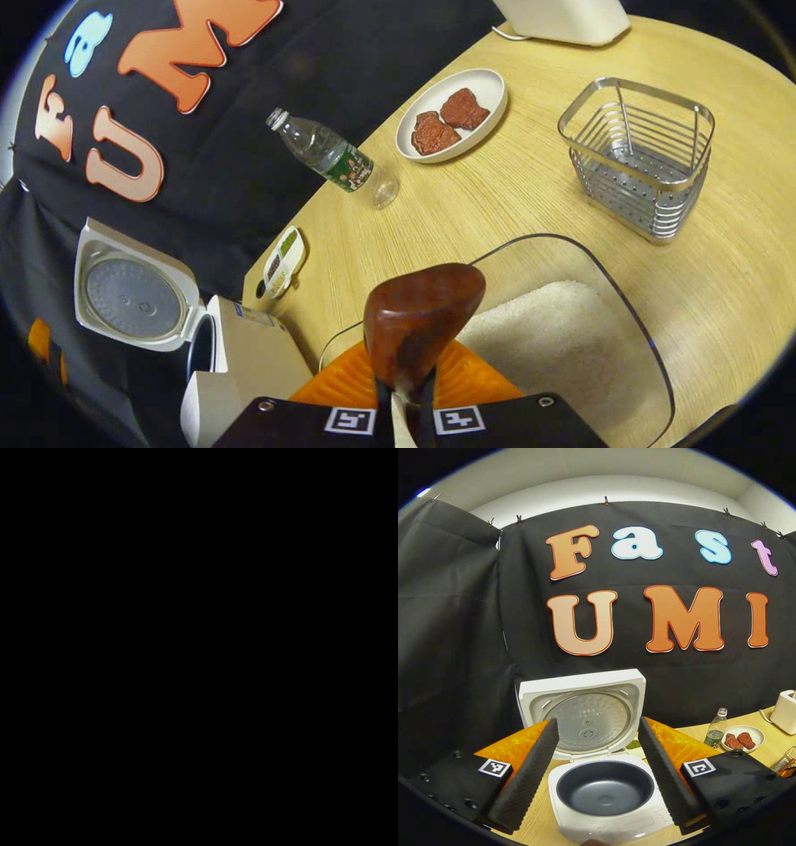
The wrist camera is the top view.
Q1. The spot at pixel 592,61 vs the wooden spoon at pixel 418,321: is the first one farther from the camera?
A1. yes

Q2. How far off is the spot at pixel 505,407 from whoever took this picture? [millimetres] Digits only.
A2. 66

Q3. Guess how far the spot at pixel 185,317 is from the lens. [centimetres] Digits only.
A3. 38.3

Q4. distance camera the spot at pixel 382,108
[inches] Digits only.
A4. 24.5

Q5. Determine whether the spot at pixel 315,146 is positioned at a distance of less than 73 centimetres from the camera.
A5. yes

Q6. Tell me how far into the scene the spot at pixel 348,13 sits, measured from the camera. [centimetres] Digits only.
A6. 43.9

